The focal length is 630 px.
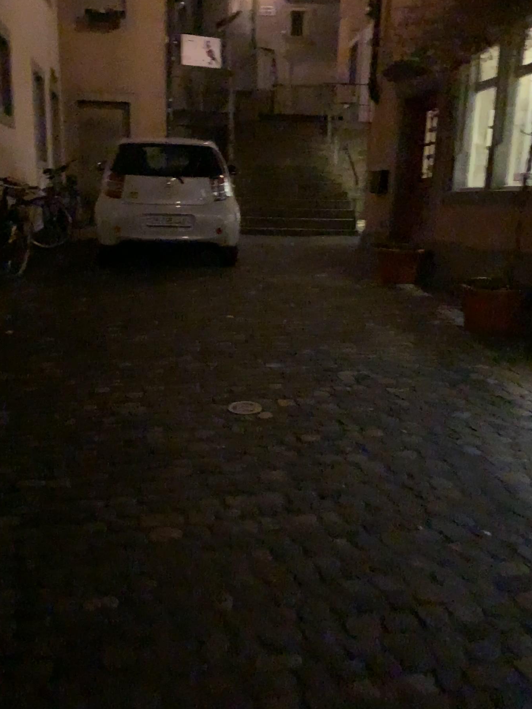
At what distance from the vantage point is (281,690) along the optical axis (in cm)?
163

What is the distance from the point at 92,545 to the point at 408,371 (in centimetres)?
241

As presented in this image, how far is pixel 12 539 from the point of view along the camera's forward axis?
2224 millimetres

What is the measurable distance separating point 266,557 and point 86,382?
1.98 meters

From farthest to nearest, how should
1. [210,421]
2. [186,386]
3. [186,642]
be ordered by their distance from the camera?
[186,386] > [210,421] > [186,642]

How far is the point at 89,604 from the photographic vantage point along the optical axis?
6.33ft

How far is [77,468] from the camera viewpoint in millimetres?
2750

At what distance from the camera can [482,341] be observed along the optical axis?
4.67 m

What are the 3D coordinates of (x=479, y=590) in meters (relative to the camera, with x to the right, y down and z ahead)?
(0.68, 0.75, 2.00)

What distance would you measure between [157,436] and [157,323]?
6.56ft

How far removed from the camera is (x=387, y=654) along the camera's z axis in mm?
1753

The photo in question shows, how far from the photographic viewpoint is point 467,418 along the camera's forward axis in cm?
332

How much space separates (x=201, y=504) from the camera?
2488 millimetres

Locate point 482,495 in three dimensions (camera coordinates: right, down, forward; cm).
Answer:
(88, 57, 256)

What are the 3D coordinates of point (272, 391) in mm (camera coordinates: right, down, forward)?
(38, 216, 3626)

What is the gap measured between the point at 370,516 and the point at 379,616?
1.79 ft

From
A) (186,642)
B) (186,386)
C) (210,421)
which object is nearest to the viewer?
(186,642)

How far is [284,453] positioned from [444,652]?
4.19 ft

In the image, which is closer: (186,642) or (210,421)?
(186,642)

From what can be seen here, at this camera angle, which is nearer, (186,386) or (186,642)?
(186,642)

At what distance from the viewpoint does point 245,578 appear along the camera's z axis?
2055 millimetres

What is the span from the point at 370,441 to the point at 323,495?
559 millimetres
